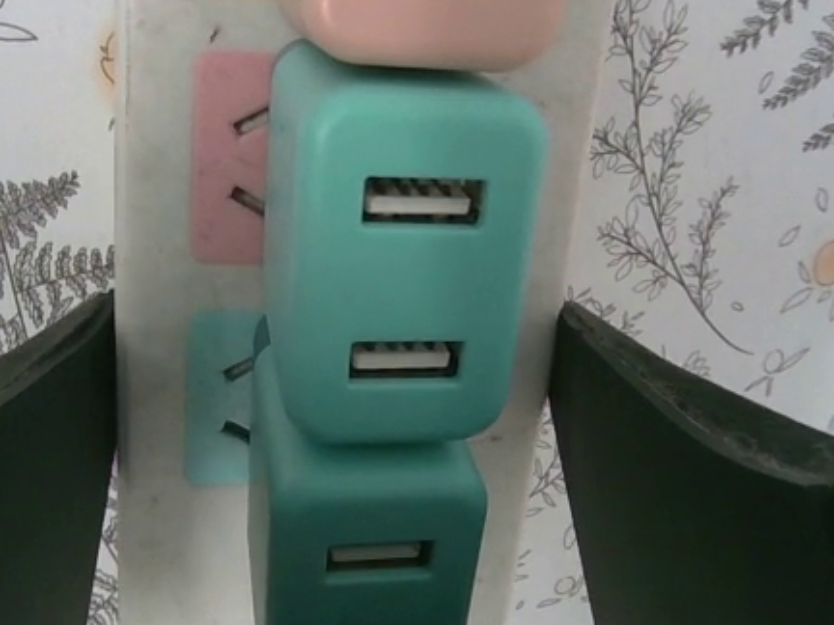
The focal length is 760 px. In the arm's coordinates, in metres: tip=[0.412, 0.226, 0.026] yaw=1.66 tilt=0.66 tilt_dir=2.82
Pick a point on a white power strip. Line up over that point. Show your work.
White power strip: at (186, 606)
Going straight down, the gripper lands at: (342, 316)
Gap right in the image: about -0.034 m
Gap up in the image: about -0.045 m
Image right, in the arm's axes = (cos(yaw), sin(yaw)) = (cos(1.66), sin(1.66)) = (-0.089, 0.996)
Image up, in the arm's axes = (-sin(yaw), cos(yaw)) = (-0.996, -0.089)
Move = gap right * image right + gap up * image up = -0.034 * (-0.089, 0.996) + (-0.045) * (-0.996, -0.089) = (0.048, -0.030) m
Target = tip + move = (0.412, 0.226) + (0.048, -0.030) = (0.460, 0.196) m
Length of the move = sqrt(0.048^2 + (-0.030)^2) = 0.057 m
Lined up before moving (within 0.02 m)? 0.057 >= 0.02, so no
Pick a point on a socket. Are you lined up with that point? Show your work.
Socket: at (228, 78)
Going straight down, the gripper lands at: (342, 316)
Gap right in the image: about -0.024 m
Gap up in the image: about 0.049 m
Image right, in the arm's axes = (cos(yaw), sin(yaw)) = (cos(1.66), sin(1.66)) = (-0.089, 0.996)
Image up, in the arm's axes = (-sin(yaw), cos(yaw)) = (-0.996, -0.089)
Move = gap right * image right + gap up * image up = -0.024 * (-0.089, 0.996) + 0.049 * (-0.996, -0.089) = (-0.047, -0.028) m
Target = tip + move = (0.412, 0.226) + (-0.047, -0.028) = (0.365, 0.198) m
Length of the move = sqrt((-0.047)^2 + (-0.028)^2) = 0.055 m
Lined up (within 0.02 m)? 0.055 >= 0.02, so no
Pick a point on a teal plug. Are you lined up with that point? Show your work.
Teal plug: at (406, 172)
Going straight down, the gripper lands at: (342, 316)
Gap right in the image: about -0.008 m, ignoring height (the point only appears right of the landing spot because of the viewpoint)
Gap up in the image: about 0.041 m
Image right, in the arm's axes = (cos(yaw), sin(yaw)) = (cos(1.66), sin(1.66)) = (-0.089, 0.996)
Image up, in the arm's axes = (-sin(yaw), cos(yaw)) = (-0.996, -0.089)
Move = gap right * image right + gap up * image up = -0.008 * (-0.089, 0.996) + 0.041 * (-0.996, -0.089) = (-0.040, -0.012) m
Target = tip + move = (0.412, 0.226) + (-0.040, -0.012) = (0.372, 0.214) m
Length of the move = sqrt((-0.040)^2 + (-0.012)^2) = 0.042 m
Lined up (within 0.02 m)? 0.042 >= 0.02, so no
